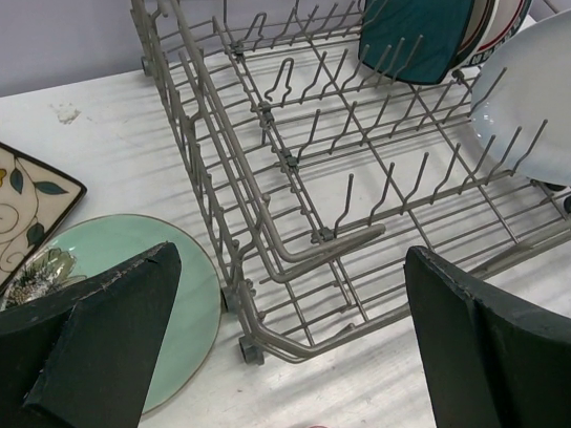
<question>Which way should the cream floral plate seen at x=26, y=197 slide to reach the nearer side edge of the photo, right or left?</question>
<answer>Left.</answer>
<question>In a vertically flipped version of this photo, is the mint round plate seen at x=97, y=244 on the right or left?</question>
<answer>Left.</answer>
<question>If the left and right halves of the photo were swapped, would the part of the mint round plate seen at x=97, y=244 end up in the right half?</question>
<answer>Yes.</answer>
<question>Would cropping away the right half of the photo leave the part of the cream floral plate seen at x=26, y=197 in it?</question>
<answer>Yes.</answer>
